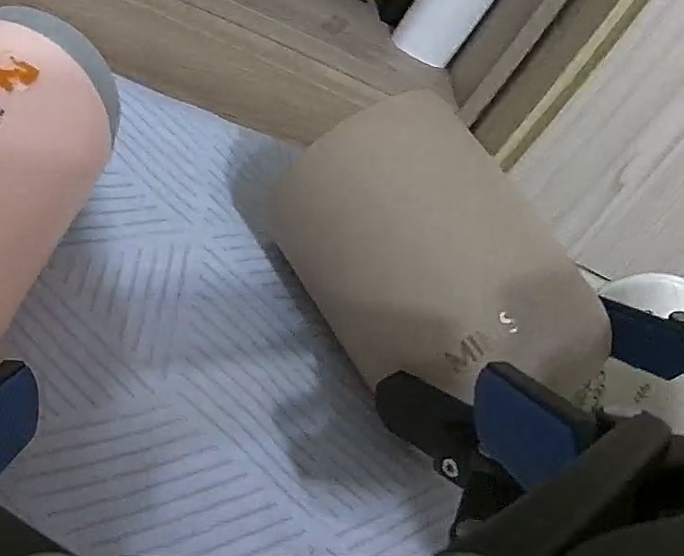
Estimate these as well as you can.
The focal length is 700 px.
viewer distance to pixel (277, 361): 22.9 cm
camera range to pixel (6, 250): 14.2 cm
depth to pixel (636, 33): 48.5 cm
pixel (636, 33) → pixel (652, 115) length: 8.0 cm
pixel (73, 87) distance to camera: 16.5 cm
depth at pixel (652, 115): 53.7 cm
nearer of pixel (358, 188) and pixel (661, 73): pixel (358, 188)
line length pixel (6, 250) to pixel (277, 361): 10.7 cm
